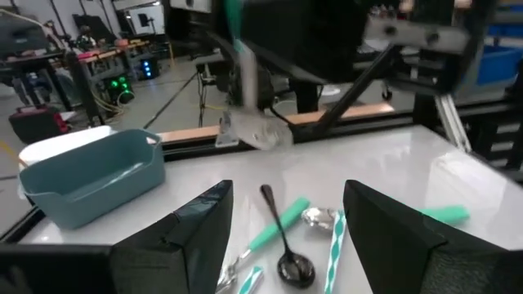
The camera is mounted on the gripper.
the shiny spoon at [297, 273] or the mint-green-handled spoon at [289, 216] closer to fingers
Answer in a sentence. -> It would be the shiny spoon.
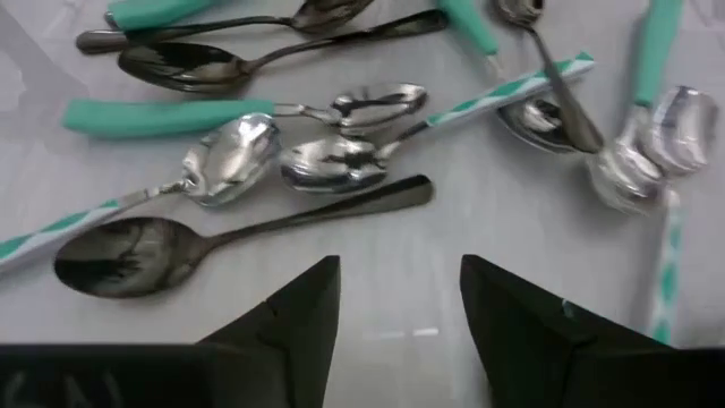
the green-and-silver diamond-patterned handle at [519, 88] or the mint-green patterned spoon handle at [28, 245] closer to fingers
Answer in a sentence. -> It would be the green-and-silver diamond-patterned handle.
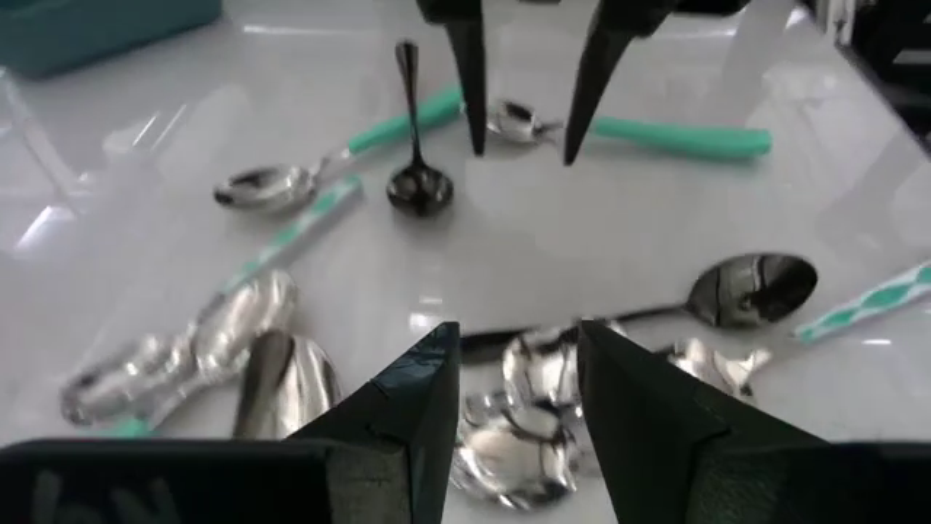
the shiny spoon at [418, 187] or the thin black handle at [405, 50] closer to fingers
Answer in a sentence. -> It would be the shiny spoon.
